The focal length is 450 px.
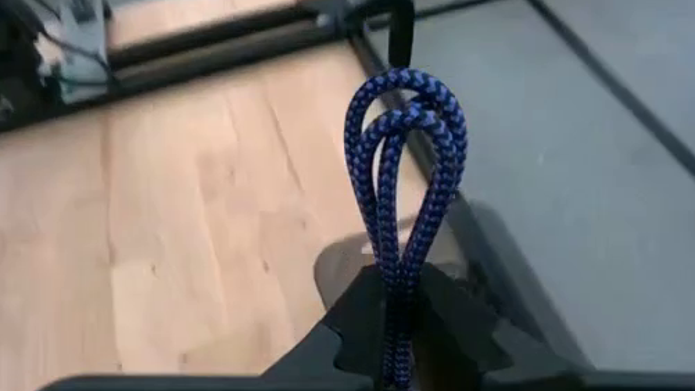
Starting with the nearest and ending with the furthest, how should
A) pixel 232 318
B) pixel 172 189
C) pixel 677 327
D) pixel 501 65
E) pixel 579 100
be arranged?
pixel 232 318 → pixel 172 189 → pixel 677 327 → pixel 579 100 → pixel 501 65

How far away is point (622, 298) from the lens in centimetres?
123.0

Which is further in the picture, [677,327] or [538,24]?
[538,24]

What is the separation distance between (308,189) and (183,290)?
145mm

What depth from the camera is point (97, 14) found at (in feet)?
1.83

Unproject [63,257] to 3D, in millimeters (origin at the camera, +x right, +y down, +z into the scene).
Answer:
(-260, 56, 403)

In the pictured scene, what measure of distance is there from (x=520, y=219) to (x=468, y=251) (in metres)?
1.13

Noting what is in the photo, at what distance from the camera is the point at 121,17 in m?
0.59

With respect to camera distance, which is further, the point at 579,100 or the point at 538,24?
the point at 538,24

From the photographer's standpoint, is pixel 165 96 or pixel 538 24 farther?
pixel 538 24

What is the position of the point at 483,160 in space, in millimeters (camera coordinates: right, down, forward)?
(458, -118, 1514)

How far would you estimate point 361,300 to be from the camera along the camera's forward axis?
0.08 metres

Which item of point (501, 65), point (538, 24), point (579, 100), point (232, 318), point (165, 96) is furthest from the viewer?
point (538, 24)

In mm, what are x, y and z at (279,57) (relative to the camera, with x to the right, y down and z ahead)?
(-81, -164, 536)

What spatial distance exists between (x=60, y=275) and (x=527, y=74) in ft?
5.63

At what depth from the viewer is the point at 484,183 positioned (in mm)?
1462

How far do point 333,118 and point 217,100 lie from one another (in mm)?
135

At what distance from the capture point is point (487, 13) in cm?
193.6

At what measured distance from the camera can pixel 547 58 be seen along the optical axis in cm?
176.5

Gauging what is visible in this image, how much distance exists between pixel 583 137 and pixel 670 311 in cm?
61.9

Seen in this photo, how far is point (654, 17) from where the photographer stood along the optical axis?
187.7cm

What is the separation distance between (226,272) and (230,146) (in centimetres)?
14.2

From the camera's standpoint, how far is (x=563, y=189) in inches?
56.43
